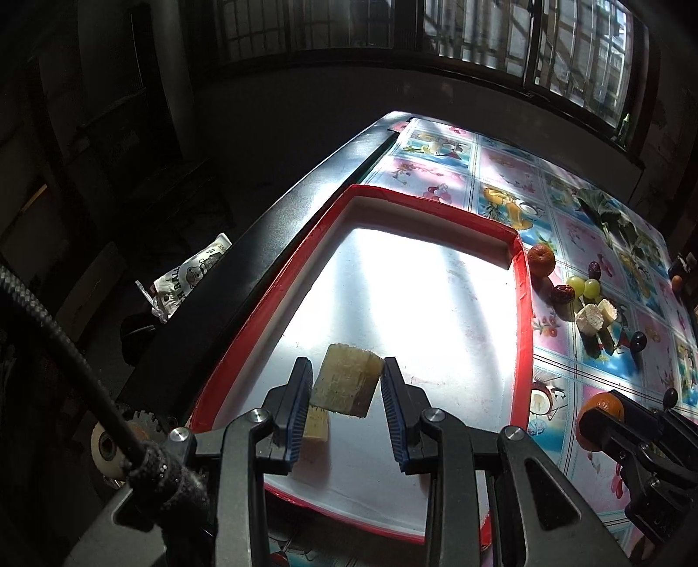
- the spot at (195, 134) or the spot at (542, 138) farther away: The spot at (195, 134).
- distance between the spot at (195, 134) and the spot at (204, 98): 28.8 cm.
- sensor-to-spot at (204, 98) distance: 125.8 cm.
